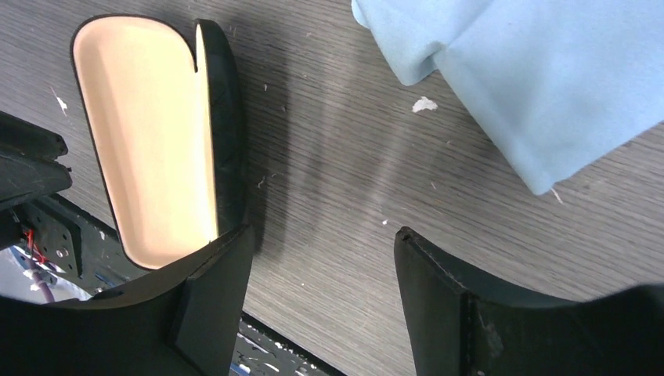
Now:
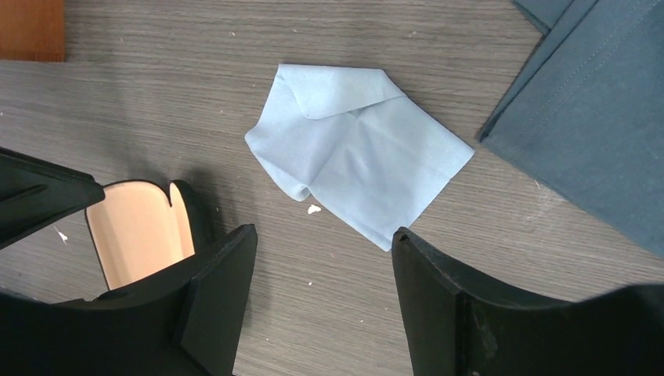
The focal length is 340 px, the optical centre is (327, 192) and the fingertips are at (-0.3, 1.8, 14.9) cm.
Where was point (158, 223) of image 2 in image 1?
[176, 95]
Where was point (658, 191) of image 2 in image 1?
out of view
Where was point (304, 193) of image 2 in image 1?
[425, 67]
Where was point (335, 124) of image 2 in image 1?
out of view
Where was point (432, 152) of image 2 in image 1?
out of view
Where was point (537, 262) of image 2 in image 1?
out of view
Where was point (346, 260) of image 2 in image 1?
[455, 197]
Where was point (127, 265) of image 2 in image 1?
[130, 153]
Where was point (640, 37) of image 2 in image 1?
out of view
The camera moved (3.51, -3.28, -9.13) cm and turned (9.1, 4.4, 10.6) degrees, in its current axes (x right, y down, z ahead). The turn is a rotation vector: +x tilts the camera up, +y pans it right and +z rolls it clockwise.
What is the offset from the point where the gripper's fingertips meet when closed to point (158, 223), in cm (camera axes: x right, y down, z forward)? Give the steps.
In image 1: (176, 95)
Lens distortion: small
Corrected for the turn = (176, 95) rotated by (-9.1, -4.4, -10.6) degrees = (137, 180)
Shift in y = 180 - 223 = -43 px
Pixels from centre = 180 - 192 = -12 px
Depth = (focal length * move down - pixels from centre * move ahead) / shift = (340 * (-3.28) - (-12) * (-9.13)) / (-43) = (-1115.2 - 109.56) / (-43) = -1224.76 / (-43) = 28.5 cm
Right of the camera: about -14.3 cm
Down from the camera: about 2.7 cm
Offset = (right, down, depth) - fingertips = (-14.3, 2.7, 28.5) - (-0.3, 1.8, 14.9) = (-14.0, 0.9, 13.6) cm
Between the fingers? no
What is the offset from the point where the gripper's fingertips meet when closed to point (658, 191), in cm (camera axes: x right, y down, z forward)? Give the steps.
In image 1: out of view, so can't triangulate
Depth: about 17.6 cm
Right of the camera: about 17.3 cm
Down from the camera: about 0.0 cm
Offset = (right, down, depth) - fingertips = (17.3, 0.0, 17.6) - (-0.3, 1.8, 14.9) = (17.6, -1.8, 2.7) cm
Between the fingers? no
